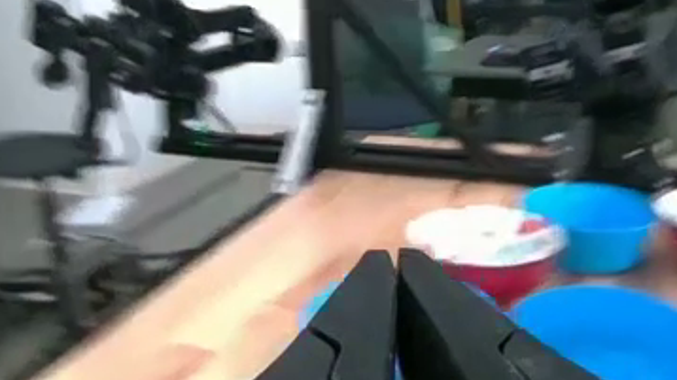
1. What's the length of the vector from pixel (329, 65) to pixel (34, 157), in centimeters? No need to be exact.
I get 151 centimeters.
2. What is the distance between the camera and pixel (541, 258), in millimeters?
The depth is 454 millimeters.
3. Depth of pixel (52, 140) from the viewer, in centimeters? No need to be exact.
Estimated at 216 centimeters.
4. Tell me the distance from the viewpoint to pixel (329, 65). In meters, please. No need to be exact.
Approximately 0.82 meters.
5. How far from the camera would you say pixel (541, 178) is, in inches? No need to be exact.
Its depth is about 30 inches.
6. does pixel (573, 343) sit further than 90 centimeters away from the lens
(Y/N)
N
